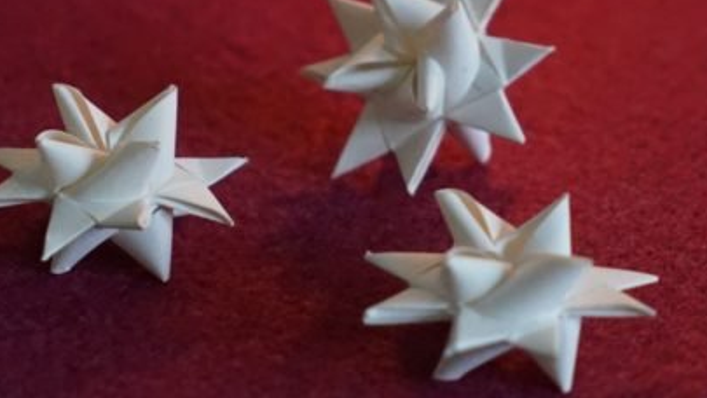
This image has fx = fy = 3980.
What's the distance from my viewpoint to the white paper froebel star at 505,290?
About 28.2 in.
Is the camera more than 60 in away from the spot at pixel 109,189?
No.
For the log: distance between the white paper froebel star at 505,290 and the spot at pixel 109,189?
Estimated: 3.2 in.
